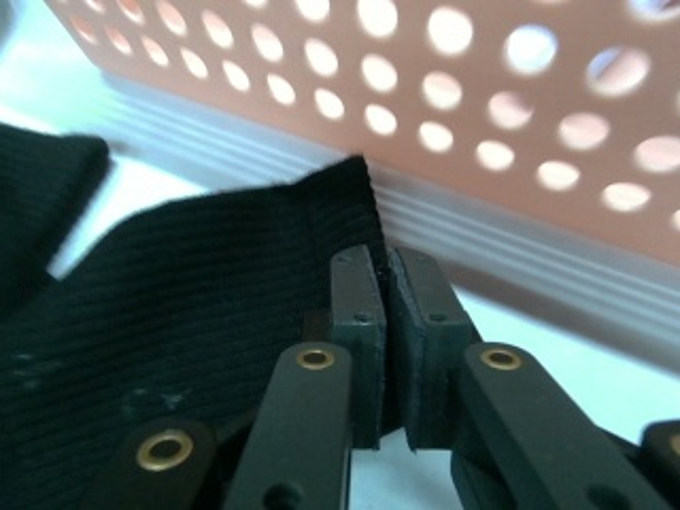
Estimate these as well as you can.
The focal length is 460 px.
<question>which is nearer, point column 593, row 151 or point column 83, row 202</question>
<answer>Point column 593, row 151</answer>
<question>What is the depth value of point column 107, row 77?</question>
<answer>Approx. 168 millimeters</answer>
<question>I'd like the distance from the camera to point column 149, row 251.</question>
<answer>Approx. 108 millimeters</answer>
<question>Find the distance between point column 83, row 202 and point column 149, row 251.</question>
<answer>Approx. 53 millimeters</answer>
